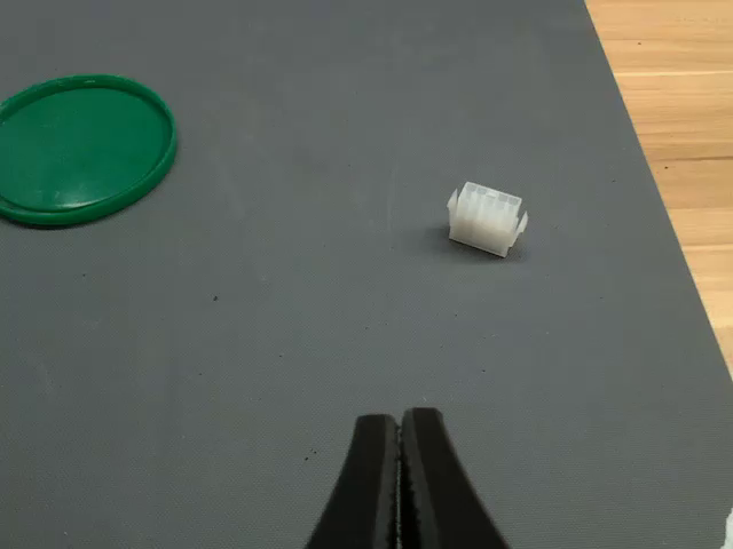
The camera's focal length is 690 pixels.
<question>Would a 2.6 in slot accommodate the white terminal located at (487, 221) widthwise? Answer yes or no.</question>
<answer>Yes</answer>
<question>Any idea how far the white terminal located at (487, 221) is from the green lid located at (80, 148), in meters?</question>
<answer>0.179 m</answer>
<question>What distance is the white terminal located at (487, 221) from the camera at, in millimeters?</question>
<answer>270 mm</answer>
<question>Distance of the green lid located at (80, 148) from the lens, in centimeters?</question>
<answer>30.7 cm</answer>
